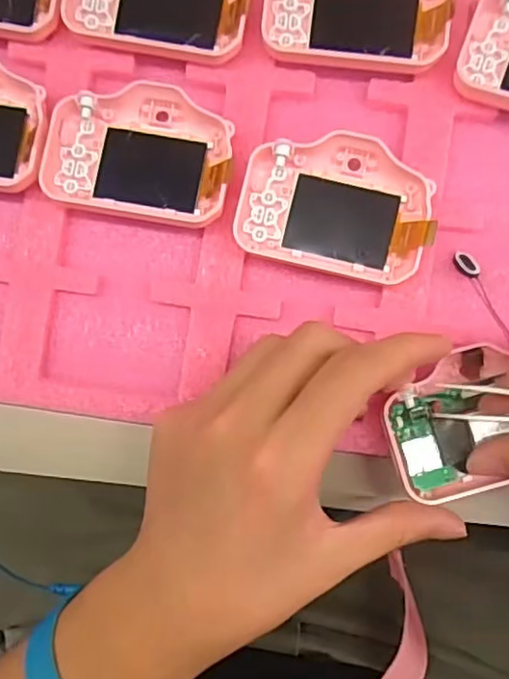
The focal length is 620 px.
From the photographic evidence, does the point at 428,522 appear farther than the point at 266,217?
No

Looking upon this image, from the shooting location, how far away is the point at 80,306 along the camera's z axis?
11.76 inches

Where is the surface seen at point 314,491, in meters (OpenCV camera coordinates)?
(0.022, 0.056, 0.227)

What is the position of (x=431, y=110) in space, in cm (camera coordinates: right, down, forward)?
(8.3, -10.7, 29.5)

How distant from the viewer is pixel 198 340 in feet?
0.954

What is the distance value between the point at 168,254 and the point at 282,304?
6.0 centimetres

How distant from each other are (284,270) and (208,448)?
0.105 metres

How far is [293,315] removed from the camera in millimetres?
291

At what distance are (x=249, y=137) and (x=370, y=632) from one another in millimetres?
309

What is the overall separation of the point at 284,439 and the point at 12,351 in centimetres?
15.0

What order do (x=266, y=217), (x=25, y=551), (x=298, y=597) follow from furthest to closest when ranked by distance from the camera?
(x=25, y=551) > (x=266, y=217) > (x=298, y=597)

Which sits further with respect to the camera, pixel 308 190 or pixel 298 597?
pixel 308 190

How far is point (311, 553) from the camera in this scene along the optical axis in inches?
9.37

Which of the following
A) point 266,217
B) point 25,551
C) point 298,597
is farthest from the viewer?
point 25,551

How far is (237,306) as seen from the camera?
293 millimetres

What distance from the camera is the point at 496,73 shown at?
11.46 inches

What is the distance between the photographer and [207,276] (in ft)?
0.961

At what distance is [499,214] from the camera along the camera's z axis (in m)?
0.298

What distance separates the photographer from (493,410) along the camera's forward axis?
10.37 inches

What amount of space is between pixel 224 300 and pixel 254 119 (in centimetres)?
8.8

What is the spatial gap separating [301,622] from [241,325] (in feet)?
0.750

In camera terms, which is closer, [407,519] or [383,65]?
[407,519]

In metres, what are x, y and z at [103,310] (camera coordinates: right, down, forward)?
(-0.073, -0.014, 0.299)
